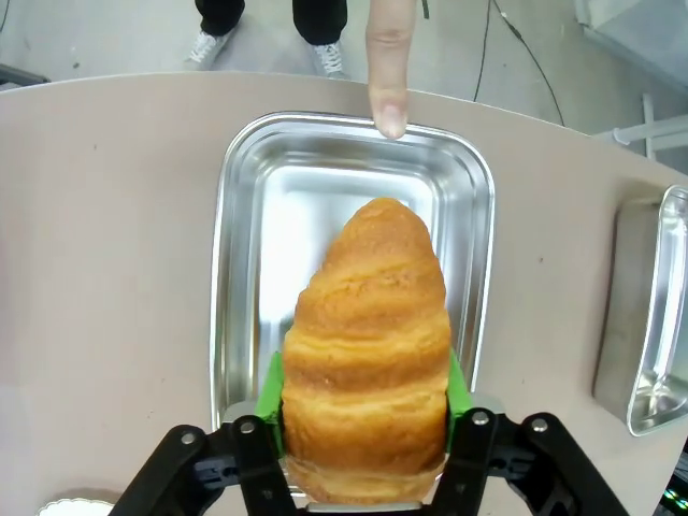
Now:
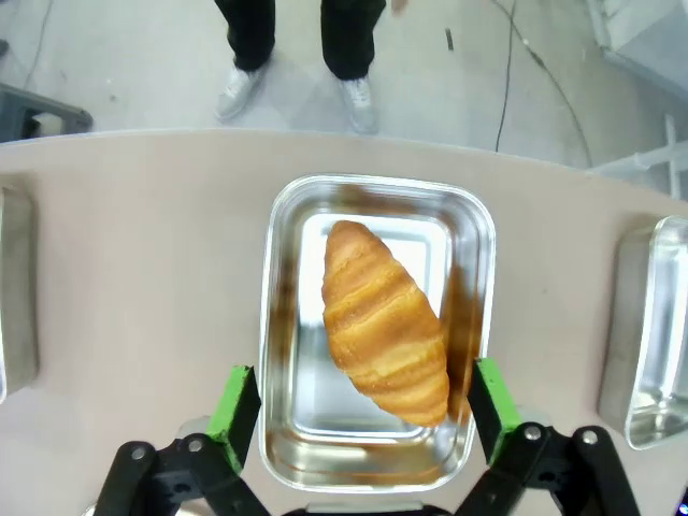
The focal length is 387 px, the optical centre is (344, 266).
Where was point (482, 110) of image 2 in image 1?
[456, 79]
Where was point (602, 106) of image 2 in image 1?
[580, 82]
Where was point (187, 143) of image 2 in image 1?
[135, 88]
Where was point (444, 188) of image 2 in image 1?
[435, 134]
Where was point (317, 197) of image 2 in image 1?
[284, 143]
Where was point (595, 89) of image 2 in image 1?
[573, 65]
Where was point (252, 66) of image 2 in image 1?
[220, 30]
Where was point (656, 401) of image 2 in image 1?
[651, 382]
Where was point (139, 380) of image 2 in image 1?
[82, 363]
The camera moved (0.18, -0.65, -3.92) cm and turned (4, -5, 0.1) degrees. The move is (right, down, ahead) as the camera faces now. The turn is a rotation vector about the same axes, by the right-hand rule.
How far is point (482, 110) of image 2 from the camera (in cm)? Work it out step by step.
In image 1: (456, 79)
Lens distortion: too large to triangulate
Depth by eye ≈ 115.8 cm
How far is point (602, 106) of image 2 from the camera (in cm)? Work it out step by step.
In image 1: (580, 82)
Lens distortion: too large to triangulate
Depth by eye ≈ 117.6 cm
